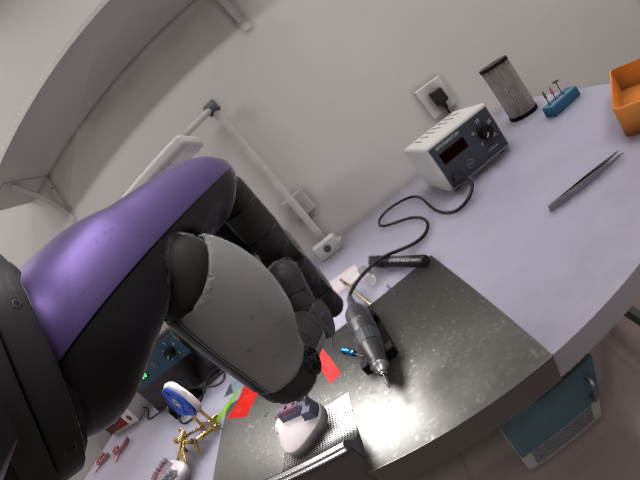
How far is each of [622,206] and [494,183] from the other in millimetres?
241

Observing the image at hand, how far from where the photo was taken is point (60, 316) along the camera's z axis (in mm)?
66

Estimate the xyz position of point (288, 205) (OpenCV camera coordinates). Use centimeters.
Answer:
(-7.6, -8.3, 76.5)

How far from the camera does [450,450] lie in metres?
0.185

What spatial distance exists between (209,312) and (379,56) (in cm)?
76.5

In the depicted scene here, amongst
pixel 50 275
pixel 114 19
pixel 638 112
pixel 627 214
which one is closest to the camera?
pixel 50 275

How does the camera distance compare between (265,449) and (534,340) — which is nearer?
(534,340)

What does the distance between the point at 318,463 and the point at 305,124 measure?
0.697 meters

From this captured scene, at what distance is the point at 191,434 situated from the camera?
42.3 cm

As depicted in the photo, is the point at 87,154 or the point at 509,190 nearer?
the point at 509,190

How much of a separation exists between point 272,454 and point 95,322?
11.04 inches

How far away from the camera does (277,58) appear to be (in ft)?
2.263

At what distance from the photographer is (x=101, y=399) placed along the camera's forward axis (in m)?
0.074

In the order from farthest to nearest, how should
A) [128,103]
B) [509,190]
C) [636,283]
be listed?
[128,103] → [509,190] → [636,283]

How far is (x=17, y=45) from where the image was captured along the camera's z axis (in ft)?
2.048

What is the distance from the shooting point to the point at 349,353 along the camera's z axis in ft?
1.109

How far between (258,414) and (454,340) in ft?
0.854

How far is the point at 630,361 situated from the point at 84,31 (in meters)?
1.661

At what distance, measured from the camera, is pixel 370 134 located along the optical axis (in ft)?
2.424

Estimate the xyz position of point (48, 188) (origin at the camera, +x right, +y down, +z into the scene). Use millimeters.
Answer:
(-879, -167, 766)

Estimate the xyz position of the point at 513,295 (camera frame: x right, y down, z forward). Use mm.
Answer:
(166, 48, 238)

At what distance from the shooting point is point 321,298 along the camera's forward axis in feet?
0.884

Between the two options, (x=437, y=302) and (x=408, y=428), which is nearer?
(x=408, y=428)
